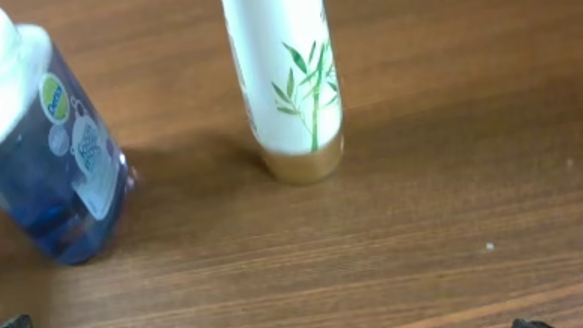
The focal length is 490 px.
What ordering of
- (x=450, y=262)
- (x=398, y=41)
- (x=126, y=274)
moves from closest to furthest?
(x=450, y=262)
(x=126, y=274)
(x=398, y=41)

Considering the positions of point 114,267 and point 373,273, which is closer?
point 373,273

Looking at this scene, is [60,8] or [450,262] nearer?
[450,262]

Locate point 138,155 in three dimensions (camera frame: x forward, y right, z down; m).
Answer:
(0.307, -0.096, -0.005)

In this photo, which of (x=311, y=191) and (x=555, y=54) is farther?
(x=555, y=54)

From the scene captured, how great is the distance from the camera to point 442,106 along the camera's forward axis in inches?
11.50

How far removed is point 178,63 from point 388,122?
166 millimetres

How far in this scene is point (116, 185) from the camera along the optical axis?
0.884 feet

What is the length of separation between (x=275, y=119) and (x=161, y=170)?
0.100 metres

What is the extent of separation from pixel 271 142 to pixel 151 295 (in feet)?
0.320

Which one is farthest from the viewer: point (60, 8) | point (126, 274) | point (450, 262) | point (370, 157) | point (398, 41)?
point (60, 8)

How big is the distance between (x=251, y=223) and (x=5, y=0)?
39.0 centimetres

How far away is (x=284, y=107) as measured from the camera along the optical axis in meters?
0.223

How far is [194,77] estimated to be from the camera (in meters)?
0.348

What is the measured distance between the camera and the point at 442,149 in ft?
0.892

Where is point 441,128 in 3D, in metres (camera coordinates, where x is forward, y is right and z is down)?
(0.281, 0.086, -0.020)

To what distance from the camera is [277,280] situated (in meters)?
0.237

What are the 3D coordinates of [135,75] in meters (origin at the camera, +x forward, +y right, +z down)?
(0.360, -0.115, -0.065)

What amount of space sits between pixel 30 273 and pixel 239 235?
117 mm

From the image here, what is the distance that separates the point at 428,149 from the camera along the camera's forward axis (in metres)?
0.273

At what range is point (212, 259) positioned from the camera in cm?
25.1

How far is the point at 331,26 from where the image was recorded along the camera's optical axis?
35.9 cm

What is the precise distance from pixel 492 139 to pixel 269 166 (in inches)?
4.89
